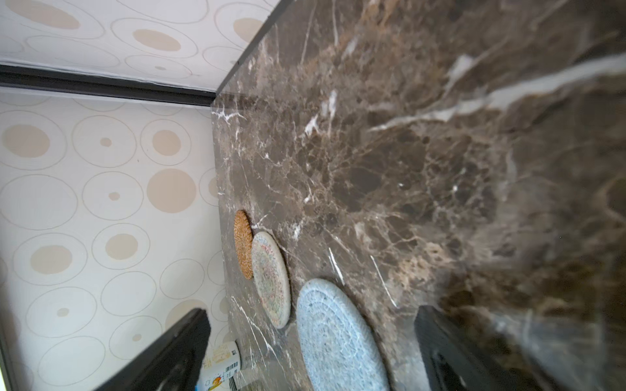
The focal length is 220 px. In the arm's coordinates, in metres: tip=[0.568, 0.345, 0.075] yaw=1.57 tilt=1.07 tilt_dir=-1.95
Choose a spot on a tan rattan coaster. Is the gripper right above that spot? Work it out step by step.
Tan rattan coaster: at (242, 230)
Spot straight below the gripper: (389, 285)
Error right in the picture ≈ -0.277 m
Error up in the picture ≈ -0.038 m, ignoring height (the point only appears above the landing spot because of the viewpoint)
Picture right, in the arm's axes = (cos(yaw), sin(yaw)) = (cos(1.57), sin(1.57)) = (0.001, 1.000)
Picture up, in the arm's axes = (-sin(yaw), cos(yaw)) = (-1.000, 0.001)
Move = error right · picture right + error up · picture up = -0.277 · (0.001, 1.000) + (-0.038) · (-1.000, 0.001) = (0.038, -0.277) m
Target = tip + move = (0.568, 0.345) + (0.038, -0.277) = (0.606, 0.068) m
Distance to move = √(0.038² + (-0.277)²) = 0.280 m
Lined up (within 0.02 m)? 0.280 ≥ 0.02, so no
